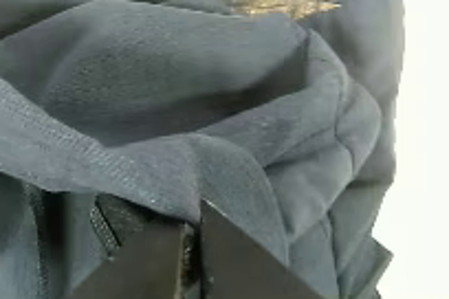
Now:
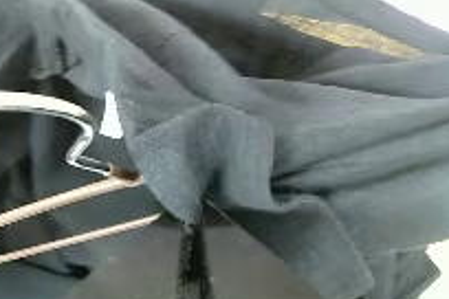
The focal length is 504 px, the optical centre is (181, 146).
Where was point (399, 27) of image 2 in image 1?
out of view
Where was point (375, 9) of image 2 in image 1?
out of view
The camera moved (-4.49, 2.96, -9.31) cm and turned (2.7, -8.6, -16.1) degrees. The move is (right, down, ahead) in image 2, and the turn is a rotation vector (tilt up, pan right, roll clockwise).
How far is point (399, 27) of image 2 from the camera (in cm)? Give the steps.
Same point in image 1: out of view, so can't triangulate
Depth ≈ 42.5 cm
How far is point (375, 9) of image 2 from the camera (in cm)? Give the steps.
Same point in image 1: out of view, so can't triangulate
Depth ≈ 42.9 cm
